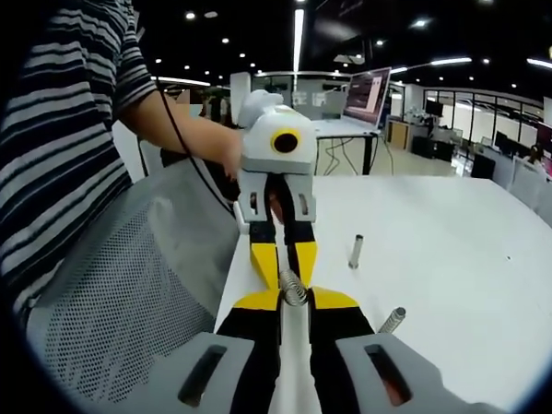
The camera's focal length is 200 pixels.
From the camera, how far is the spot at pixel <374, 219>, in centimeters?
Looks like 39.2 cm.

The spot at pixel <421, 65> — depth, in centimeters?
The spot at pixel <421, 65> sits about 304.8 cm away.

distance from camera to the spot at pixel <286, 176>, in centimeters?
It's 20.9 cm away.

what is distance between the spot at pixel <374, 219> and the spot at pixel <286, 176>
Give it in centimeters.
About 28.2 cm.

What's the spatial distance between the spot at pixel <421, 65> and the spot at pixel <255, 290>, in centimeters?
Roughly 619.3 cm.

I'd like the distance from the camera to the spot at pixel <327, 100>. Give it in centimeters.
Its depth is about 475.4 cm.

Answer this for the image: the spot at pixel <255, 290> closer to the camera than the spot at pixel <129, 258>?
No

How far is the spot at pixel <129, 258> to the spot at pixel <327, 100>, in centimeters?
I get 572.4 cm.

